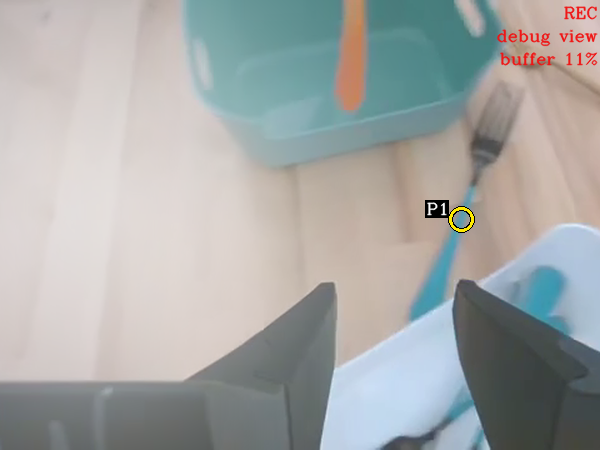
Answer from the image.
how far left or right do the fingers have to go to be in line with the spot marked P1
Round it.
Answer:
0.06 metres to the right.
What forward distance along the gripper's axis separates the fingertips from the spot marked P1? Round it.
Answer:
Close to 0.18 metres.
